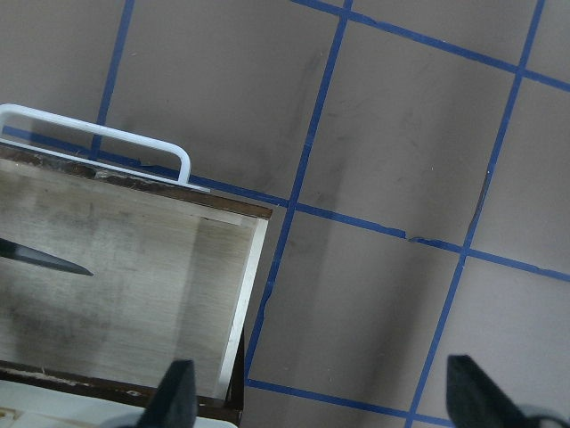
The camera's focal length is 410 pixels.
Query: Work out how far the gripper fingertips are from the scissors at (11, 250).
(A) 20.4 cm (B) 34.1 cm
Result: B
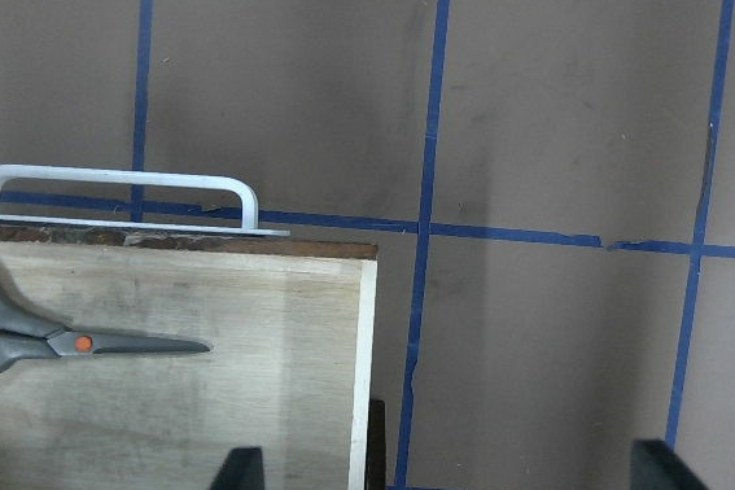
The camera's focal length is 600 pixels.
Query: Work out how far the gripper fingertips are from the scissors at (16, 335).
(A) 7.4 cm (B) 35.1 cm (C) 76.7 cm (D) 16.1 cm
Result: B
